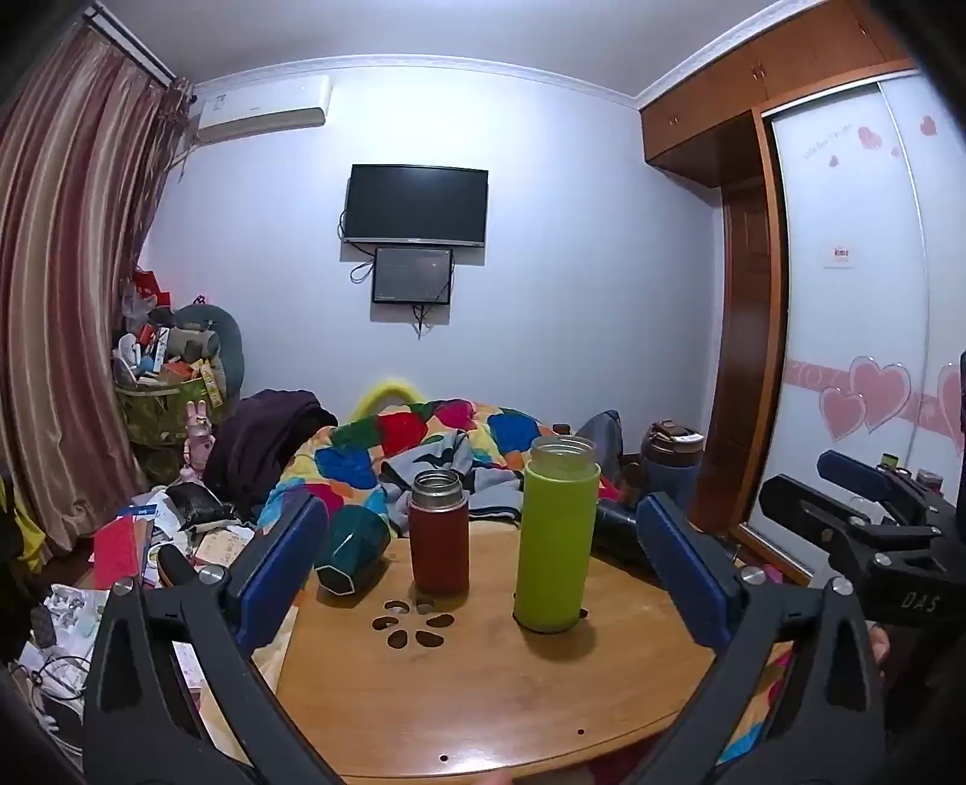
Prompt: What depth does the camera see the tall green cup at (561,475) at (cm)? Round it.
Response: 27

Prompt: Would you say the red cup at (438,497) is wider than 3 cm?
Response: Yep

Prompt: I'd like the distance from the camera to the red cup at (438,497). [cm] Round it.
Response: 33

